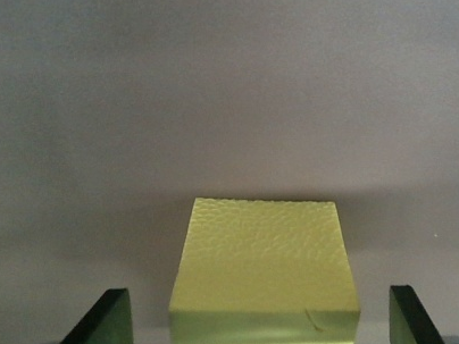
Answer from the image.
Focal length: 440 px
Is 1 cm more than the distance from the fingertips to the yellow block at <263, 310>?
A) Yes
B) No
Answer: B
